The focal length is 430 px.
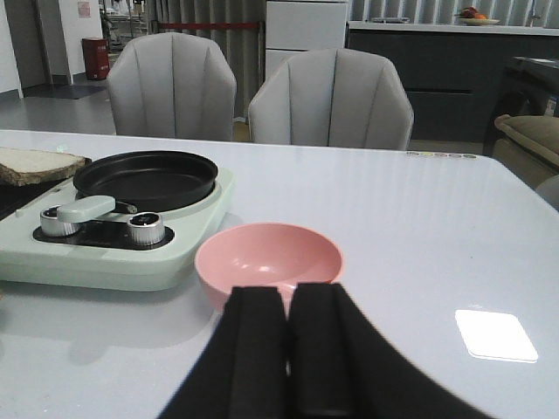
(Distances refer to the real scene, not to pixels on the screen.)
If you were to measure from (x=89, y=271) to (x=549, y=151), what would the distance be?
138.5cm

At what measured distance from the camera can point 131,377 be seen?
33.3 cm

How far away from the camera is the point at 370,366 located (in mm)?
77

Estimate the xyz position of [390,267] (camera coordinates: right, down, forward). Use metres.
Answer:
(0.128, 0.077, 0.486)

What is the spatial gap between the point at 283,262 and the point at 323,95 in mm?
993

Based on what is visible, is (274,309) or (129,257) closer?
(274,309)

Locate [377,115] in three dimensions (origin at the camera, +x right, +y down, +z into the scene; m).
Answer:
(0.296, -0.246, 1.266)

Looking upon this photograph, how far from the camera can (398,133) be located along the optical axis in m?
1.211

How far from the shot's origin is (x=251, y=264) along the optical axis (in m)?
0.433

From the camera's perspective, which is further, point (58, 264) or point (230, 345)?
point (58, 264)

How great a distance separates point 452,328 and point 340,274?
0.127 m

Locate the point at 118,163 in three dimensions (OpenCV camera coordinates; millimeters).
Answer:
(-207, -47, 563)

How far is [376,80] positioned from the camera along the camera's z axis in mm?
1276

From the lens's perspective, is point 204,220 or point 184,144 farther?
point 184,144

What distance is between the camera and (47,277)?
0.394m

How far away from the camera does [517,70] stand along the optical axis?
1972 millimetres

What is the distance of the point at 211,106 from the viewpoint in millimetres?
1745

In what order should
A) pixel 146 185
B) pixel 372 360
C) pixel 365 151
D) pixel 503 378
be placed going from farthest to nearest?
pixel 365 151
pixel 146 185
pixel 503 378
pixel 372 360

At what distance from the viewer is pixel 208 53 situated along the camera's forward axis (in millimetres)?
1734

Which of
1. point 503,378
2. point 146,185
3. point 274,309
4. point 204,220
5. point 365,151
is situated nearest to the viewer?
point 274,309

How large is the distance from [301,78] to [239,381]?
1316 mm

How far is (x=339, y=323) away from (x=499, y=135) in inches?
68.73
